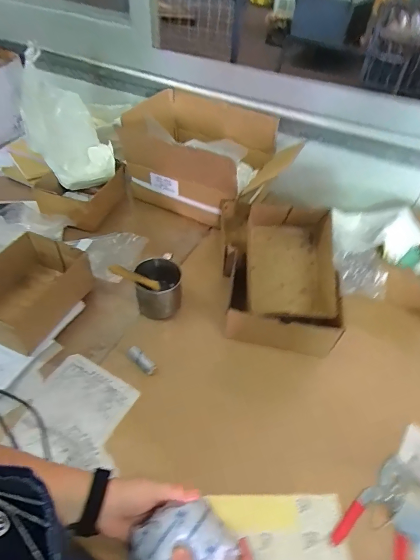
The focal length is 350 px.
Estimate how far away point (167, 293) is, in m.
0.65
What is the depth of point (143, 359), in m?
0.61
